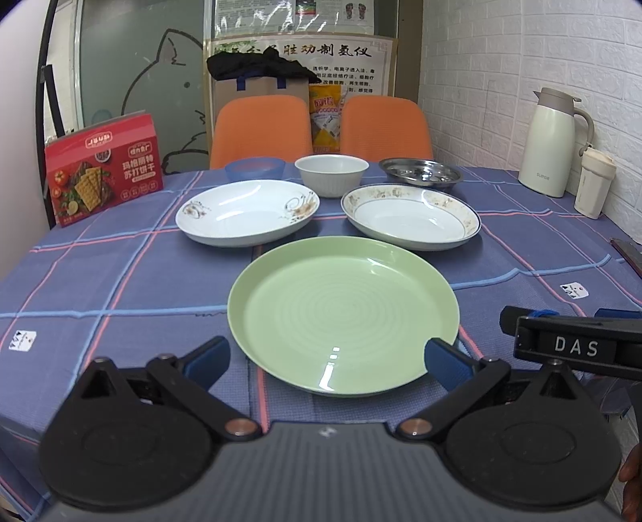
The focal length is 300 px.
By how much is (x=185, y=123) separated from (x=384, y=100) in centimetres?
100.5

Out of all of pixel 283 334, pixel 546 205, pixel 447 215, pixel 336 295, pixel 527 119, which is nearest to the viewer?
pixel 283 334

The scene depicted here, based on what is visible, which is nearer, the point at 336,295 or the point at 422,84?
the point at 336,295

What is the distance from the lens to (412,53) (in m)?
1.192

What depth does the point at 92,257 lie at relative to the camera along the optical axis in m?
0.295

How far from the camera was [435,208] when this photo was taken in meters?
0.396

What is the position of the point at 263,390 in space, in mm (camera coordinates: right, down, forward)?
(-43, 78, 174)

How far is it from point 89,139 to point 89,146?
0.051 ft

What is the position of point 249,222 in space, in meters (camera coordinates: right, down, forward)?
(-0.103, -0.056, 0.365)

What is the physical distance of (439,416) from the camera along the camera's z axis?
6.4 cm

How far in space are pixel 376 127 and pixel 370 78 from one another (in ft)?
1.681

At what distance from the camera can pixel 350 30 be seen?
1106mm

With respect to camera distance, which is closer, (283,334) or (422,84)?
(283,334)

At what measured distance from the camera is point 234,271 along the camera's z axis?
0.279 metres

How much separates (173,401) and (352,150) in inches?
40.74

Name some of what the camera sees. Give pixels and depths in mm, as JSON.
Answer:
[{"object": "red cracker box", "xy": [104, 169], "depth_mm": 391}, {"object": "gold-rimmed plate", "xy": [411, 217], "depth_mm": 384}, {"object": "table", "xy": [120, 281], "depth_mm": 256}, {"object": "white bowl", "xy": [332, 175], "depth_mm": 399}, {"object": "floral sprig", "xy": [299, 208], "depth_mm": 380}, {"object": "cream jug", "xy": [552, 145], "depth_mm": 490}]

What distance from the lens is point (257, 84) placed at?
3.493 ft

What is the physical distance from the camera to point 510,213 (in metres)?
0.429
